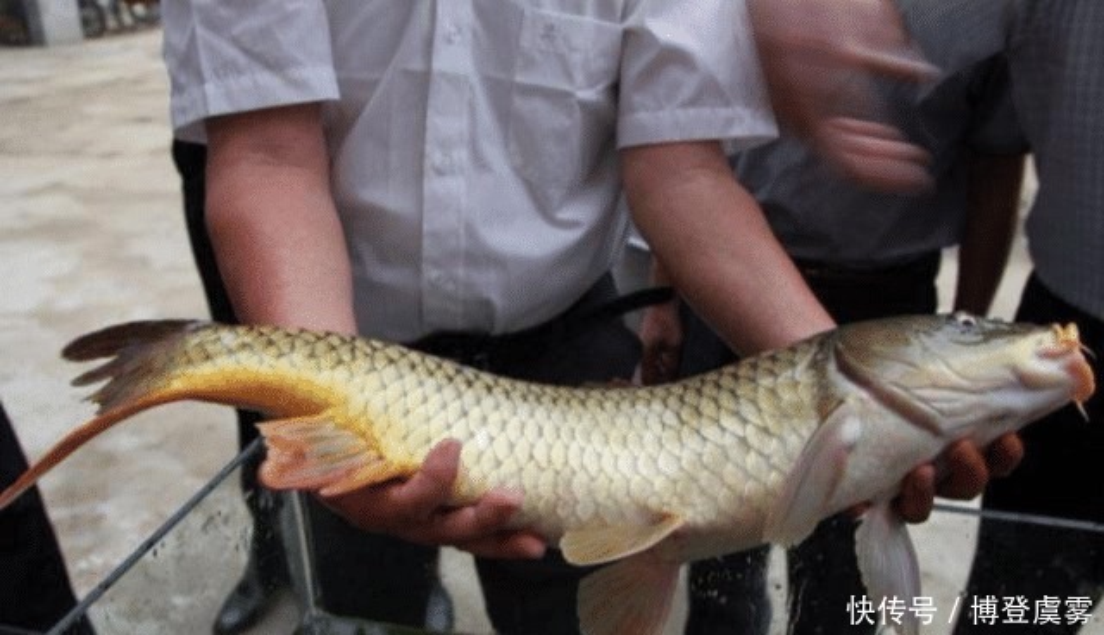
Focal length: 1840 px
Q: How big is the shirt pocket @ x=563, y=97 along its longest side? Roughly is fine. Answer in a sentence.
A: The real-world length of the shirt pocket @ x=563, y=97 comes to approximately 13 cm.
